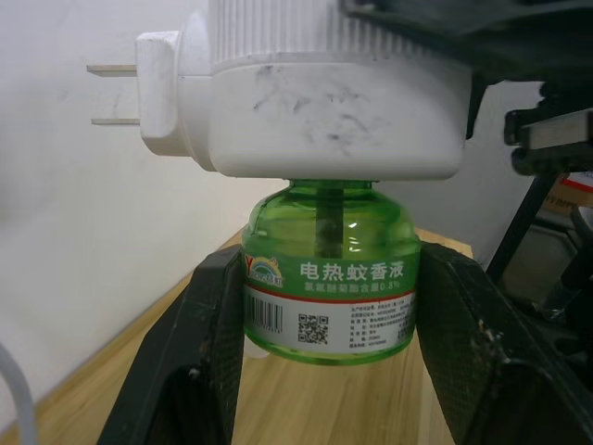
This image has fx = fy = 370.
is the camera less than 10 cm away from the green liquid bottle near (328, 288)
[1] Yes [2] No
1
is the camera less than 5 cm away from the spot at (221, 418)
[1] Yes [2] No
2
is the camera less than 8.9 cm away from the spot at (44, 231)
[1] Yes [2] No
2
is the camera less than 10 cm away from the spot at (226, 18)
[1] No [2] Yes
2
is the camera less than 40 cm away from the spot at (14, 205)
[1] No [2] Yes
2
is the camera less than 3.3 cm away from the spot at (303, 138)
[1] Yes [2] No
2
